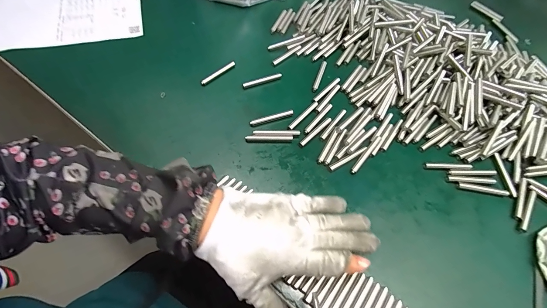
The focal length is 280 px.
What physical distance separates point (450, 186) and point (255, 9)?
41.9 cm

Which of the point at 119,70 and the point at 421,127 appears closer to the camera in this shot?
the point at 421,127

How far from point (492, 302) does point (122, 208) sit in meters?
0.360

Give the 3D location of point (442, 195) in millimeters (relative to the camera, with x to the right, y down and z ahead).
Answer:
(199, 48, 332)

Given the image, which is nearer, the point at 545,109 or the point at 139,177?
the point at 139,177

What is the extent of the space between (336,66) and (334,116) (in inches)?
3.96

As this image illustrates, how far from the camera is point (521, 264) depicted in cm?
29.9

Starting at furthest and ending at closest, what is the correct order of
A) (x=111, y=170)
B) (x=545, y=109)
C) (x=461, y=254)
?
(x=545, y=109), (x=461, y=254), (x=111, y=170)

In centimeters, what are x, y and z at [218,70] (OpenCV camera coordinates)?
(-7.9, -11.9, 40.6)

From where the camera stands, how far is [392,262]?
28.9cm

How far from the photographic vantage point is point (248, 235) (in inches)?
9.49

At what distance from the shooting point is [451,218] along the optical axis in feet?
1.045

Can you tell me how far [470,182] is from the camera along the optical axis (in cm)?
34.1

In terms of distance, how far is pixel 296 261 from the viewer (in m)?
0.245

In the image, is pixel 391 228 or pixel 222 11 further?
pixel 222 11

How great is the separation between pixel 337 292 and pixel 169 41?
1.365ft

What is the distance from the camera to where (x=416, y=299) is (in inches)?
10.73

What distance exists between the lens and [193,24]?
0.466 m

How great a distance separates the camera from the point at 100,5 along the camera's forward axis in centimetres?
46.4

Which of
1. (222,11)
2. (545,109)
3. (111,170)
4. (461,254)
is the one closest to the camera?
(111,170)

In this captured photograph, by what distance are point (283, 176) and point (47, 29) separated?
0.431 meters

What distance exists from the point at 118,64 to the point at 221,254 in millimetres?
334

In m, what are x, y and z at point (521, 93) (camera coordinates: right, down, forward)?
(0.330, -0.080, 0.377)
